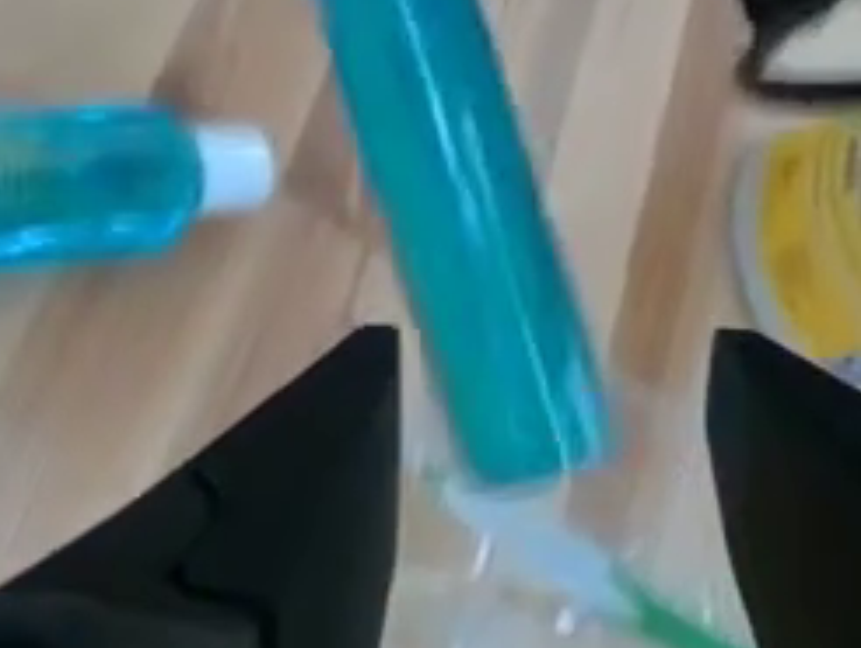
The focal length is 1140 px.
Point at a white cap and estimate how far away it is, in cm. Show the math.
Position in the image: (232, 145)
Edges: (232, 127), (240, 211)
Apparent size = √((240 − 232)² + (211 − 127)²) = 84 px
True size ≈ 2.1 cm
Depth = focal length × true size ÷ apparent size = 1140 × 2.1 ÷ 84 = 28.5 cm
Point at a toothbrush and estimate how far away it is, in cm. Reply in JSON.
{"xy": [561, 562], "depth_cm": 27.1}
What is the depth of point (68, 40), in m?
0.285
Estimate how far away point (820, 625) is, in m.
0.081
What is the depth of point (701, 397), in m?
0.406
